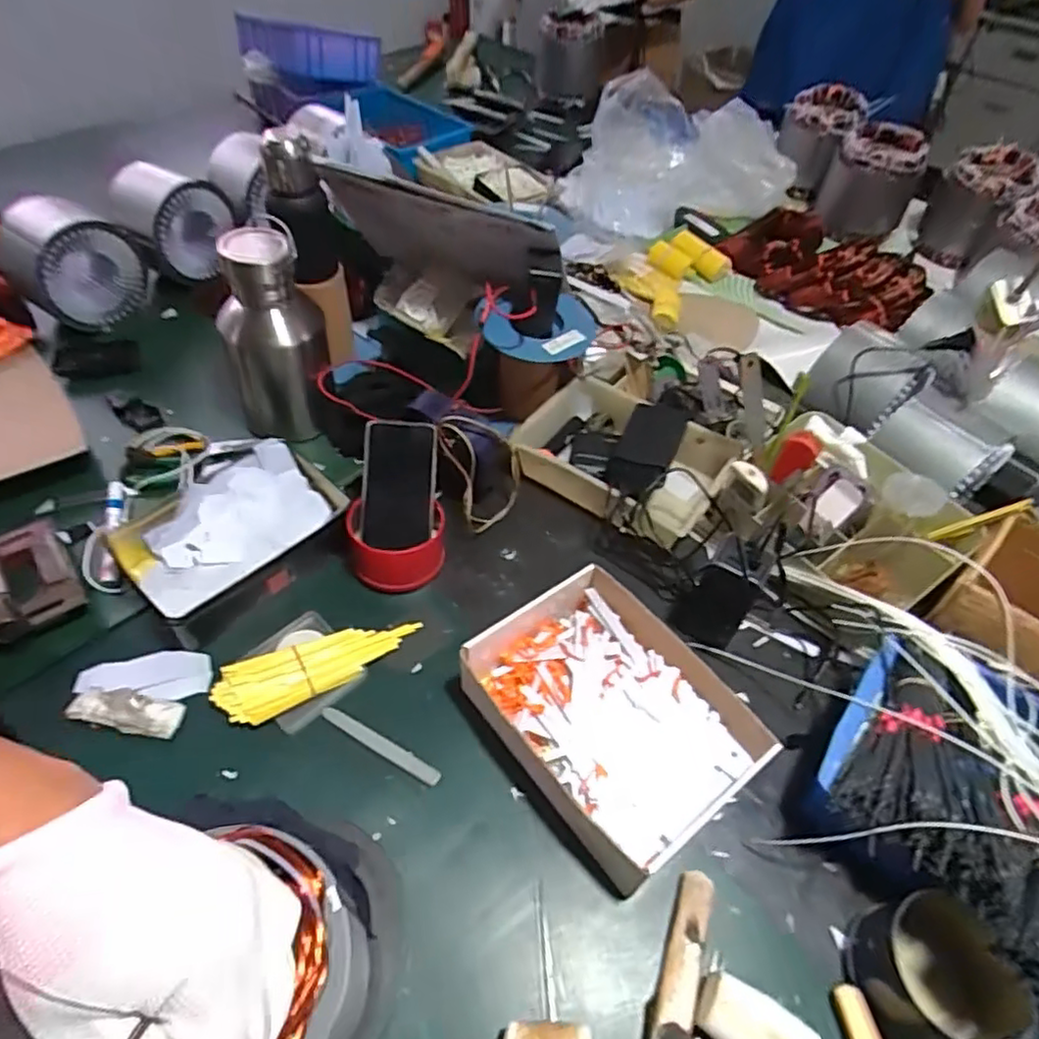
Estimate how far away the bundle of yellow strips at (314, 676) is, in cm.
64.3
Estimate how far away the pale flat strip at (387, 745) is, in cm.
61.3
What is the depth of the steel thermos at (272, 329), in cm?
79.1
